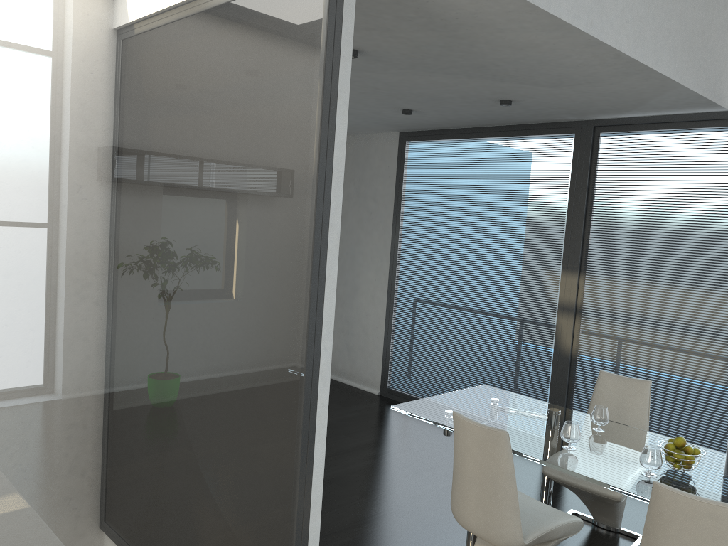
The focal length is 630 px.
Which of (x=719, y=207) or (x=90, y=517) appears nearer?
(x=90, y=517)

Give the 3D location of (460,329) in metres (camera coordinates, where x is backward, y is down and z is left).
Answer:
(-5.82, 0.52, -0.89)

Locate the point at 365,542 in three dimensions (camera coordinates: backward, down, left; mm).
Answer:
(-3555, 1521, -6)

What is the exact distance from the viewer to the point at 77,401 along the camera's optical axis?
1.56m

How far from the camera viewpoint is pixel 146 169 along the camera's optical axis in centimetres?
162

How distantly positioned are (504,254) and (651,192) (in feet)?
4.27

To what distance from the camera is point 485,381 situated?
562 cm

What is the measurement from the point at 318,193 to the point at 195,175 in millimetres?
431

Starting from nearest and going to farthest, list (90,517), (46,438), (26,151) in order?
(26,151) → (46,438) → (90,517)

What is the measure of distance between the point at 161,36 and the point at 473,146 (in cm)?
437

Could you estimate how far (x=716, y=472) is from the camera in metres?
3.00

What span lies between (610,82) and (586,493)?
236 cm

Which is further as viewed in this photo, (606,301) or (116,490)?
(606,301)

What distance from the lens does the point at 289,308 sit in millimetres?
1991

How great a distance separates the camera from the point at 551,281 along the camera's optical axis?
515cm

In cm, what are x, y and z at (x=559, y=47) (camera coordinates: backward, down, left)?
(-303, -108, -94)

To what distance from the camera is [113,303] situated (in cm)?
160

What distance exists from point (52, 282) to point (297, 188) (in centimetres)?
76

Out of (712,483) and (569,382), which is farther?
(569,382)

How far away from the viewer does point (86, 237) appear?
5.03 ft

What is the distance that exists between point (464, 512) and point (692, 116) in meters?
3.18

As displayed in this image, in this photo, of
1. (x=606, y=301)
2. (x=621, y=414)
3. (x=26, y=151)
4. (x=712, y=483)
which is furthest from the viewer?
(x=606, y=301)

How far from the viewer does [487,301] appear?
18.4 feet
